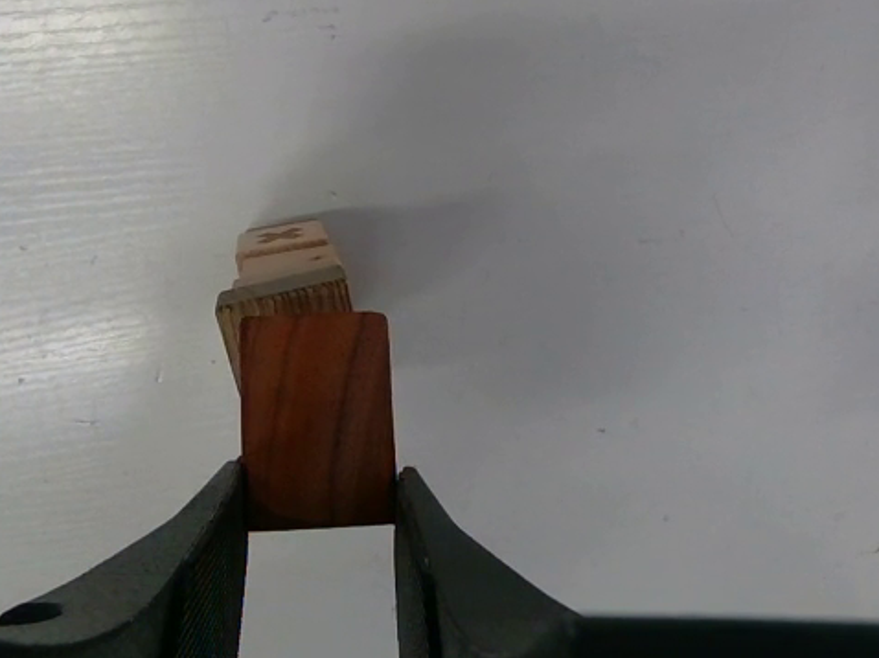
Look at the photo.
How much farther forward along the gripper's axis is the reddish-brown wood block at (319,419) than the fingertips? 0.01m
